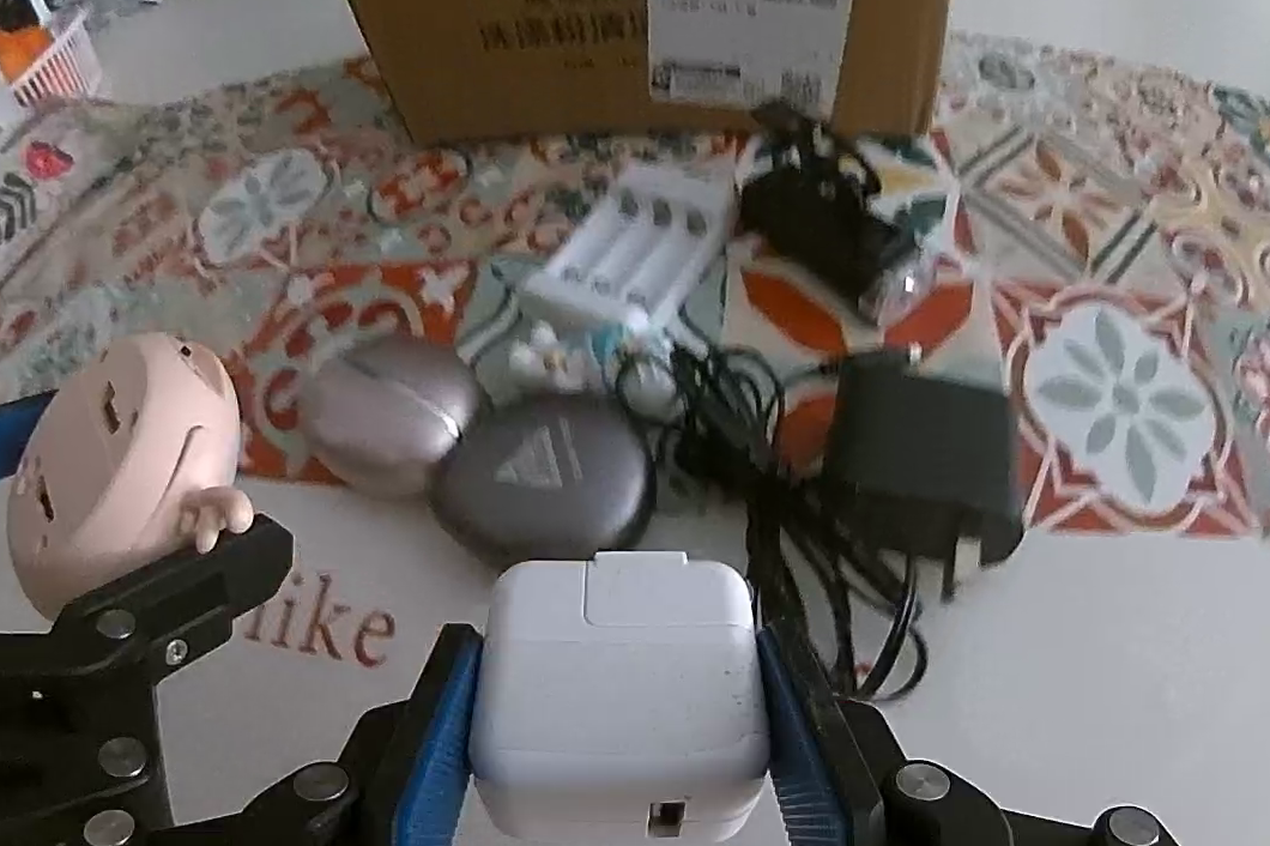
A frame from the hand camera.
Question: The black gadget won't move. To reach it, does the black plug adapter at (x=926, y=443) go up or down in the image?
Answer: up

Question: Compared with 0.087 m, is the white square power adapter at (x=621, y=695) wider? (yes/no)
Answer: no

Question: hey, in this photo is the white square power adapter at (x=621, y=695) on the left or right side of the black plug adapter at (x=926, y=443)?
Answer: left

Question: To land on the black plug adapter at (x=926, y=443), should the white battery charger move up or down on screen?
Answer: down

